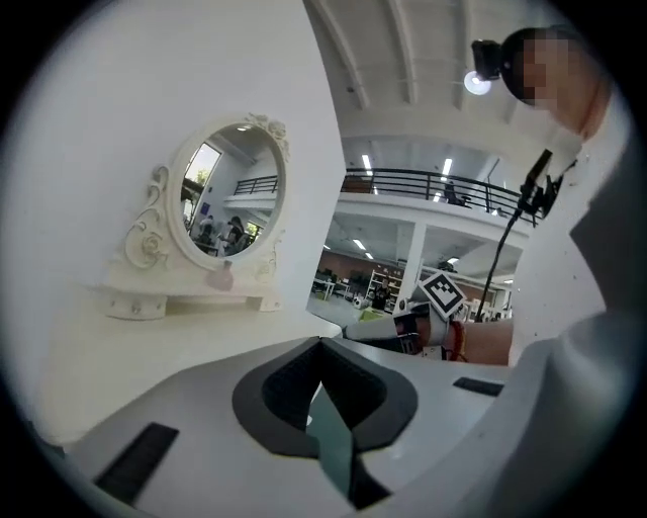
Camera-to-surface at <367, 124> range (m)? Digits only. Answer: 3.60
How far from the camera would you say the surface at <239, 264> is (m)? Digits only. Answer: 0.61
What depth would a depth sensor at the camera report for the surface at <381, 122> (m)? Digits only. Answer: 3.45
